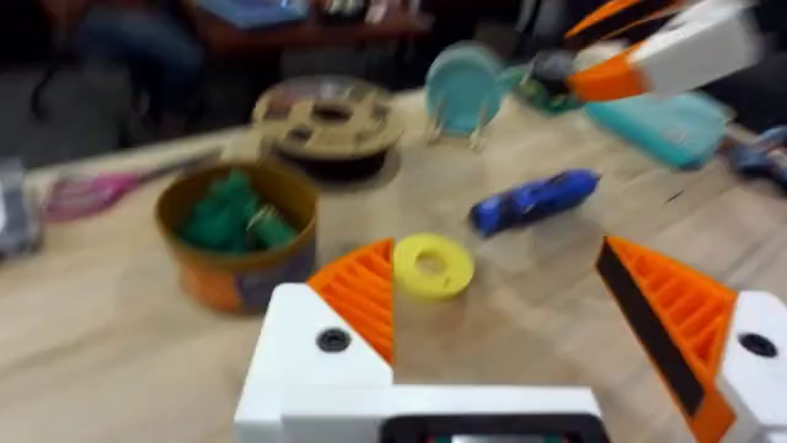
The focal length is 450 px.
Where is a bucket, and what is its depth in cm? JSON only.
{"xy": [230, 281], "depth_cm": 37.3}
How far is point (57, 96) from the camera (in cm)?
216.1
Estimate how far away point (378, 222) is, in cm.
54.4
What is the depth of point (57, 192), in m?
0.509
